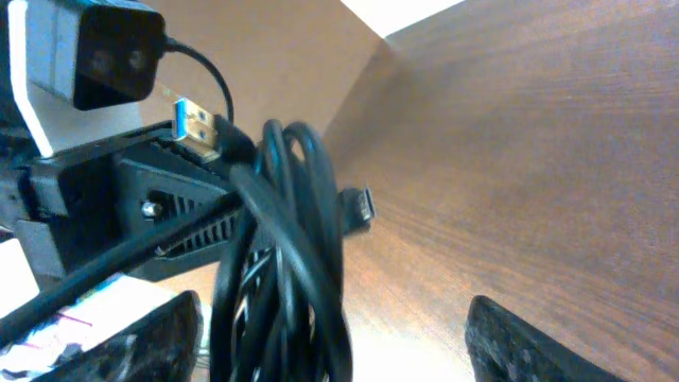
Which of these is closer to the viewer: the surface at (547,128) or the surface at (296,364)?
surface at (296,364)
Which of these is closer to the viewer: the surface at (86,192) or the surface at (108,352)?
surface at (108,352)
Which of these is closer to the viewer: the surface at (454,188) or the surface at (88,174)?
surface at (88,174)
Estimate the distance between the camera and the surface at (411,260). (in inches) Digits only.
15.3
